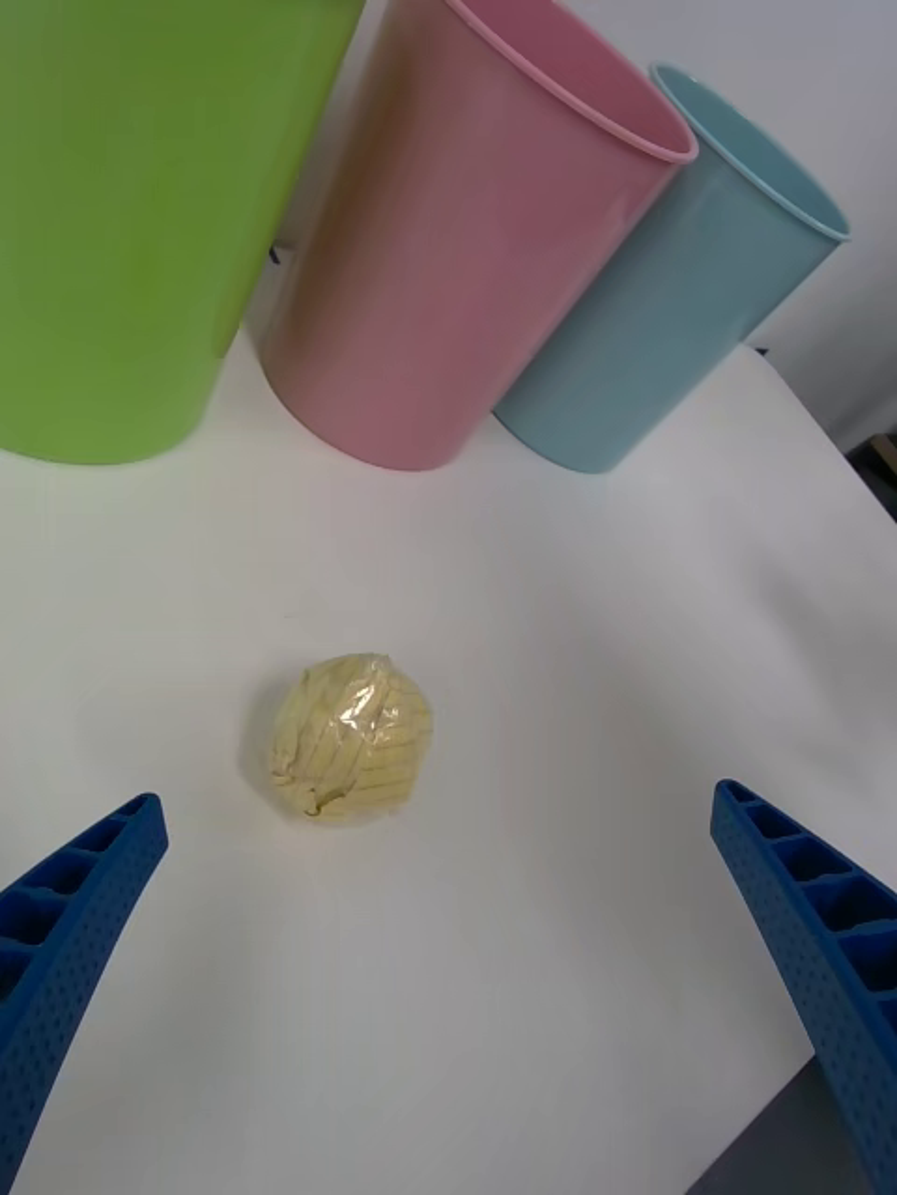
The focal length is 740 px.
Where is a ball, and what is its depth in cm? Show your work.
Pixel: (348, 738)
Endpoints: (349, 656), (349, 820)
Span in the image = 820 - 656 = 164 px
Real span ≈ 6.5 cm
Depth = focal length · real span / span in the image = 740 · 6.5 / 164 = 29.3 cm
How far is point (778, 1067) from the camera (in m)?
0.36
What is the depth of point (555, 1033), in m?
0.31
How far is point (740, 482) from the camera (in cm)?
70.9
